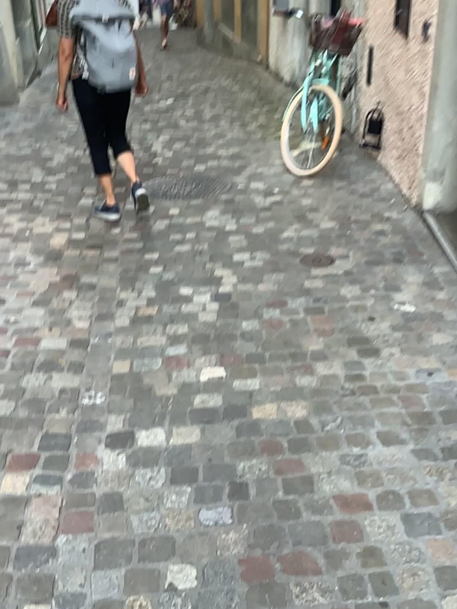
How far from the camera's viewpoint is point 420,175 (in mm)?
4331

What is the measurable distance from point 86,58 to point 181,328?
183cm

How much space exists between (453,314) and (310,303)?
674 millimetres

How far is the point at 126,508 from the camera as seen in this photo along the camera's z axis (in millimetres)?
2384

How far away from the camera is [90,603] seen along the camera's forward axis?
2.02 metres

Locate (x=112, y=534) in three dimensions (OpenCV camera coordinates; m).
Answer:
(-0.34, 0.67, 2.27)

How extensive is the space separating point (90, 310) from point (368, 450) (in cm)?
173

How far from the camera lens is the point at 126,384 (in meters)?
3.13

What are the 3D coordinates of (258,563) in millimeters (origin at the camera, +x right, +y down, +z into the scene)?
(82, 703, 2121)

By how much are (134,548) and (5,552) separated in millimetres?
357

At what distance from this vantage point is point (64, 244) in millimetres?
4756

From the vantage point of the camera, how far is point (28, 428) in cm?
282

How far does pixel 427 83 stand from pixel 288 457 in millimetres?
2429

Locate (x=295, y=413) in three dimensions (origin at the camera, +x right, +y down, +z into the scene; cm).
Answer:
(25, 40, 286)

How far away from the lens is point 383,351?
3.28 meters

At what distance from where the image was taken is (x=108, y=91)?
459 cm

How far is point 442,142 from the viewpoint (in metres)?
4.13

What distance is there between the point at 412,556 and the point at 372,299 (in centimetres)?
184
